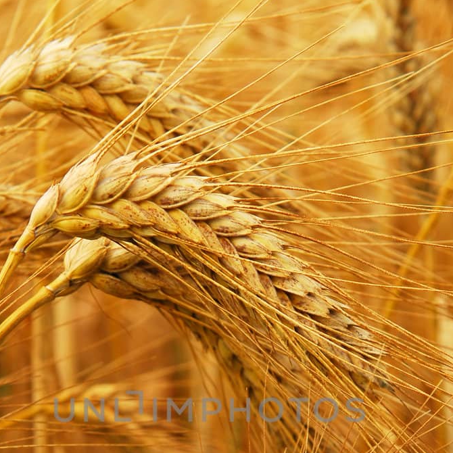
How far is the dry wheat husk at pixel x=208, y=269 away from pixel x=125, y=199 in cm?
2.5

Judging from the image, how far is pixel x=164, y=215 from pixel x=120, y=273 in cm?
2.5

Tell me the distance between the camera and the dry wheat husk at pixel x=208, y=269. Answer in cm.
25.4

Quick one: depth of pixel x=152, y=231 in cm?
24.0

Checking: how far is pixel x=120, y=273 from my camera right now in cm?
26.0

